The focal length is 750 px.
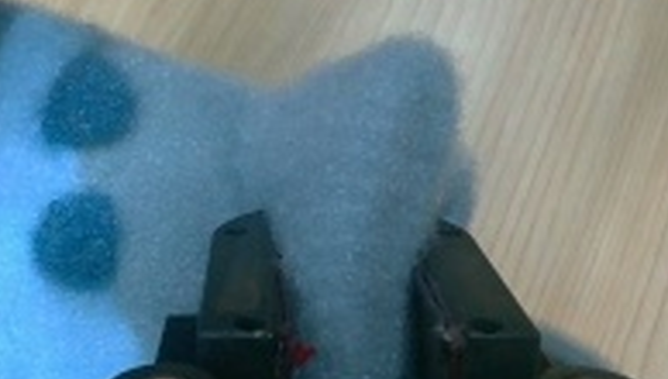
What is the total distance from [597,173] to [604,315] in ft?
0.14

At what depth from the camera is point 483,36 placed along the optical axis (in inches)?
10.38

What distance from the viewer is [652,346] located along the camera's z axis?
210 millimetres

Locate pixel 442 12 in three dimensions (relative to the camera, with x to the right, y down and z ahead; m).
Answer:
(0.037, -0.061, 0.272)

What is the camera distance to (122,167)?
0.309 ft

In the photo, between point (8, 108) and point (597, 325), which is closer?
point (8, 108)

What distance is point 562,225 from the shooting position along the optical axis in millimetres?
230

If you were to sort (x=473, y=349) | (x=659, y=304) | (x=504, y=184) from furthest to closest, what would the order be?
1. (x=504, y=184)
2. (x=659, y=304)
3. (x=473, y=349)

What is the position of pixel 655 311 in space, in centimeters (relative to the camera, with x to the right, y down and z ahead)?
(8.9, 3.4, 21.3)

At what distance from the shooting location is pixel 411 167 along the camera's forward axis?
0.288ft

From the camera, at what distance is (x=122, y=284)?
3.62 inches

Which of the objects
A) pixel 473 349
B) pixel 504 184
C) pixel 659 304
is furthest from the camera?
pixel 504 184

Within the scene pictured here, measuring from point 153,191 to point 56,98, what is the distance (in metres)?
0.02

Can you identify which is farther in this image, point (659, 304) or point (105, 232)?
point (659, 304)

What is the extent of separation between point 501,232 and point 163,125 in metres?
0.16

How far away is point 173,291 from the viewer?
0.300 ft

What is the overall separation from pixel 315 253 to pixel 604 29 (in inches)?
7.82

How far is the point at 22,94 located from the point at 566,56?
0.20 m

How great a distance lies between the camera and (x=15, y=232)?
0.09m

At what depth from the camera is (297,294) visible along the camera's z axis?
83 millimetres

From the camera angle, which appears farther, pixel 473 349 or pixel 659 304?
pixel 659 304

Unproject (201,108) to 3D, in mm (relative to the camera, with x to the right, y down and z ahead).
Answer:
(-18, -11, 99)

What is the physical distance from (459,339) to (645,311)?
16.3 cm
